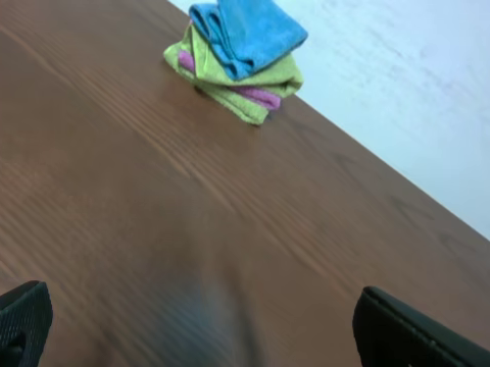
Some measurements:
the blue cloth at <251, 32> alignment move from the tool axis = right by 67 mm and up by 60 mm
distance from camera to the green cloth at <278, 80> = 438 mm
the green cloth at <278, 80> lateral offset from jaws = right by 102 mm
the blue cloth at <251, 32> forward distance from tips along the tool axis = 414 mm
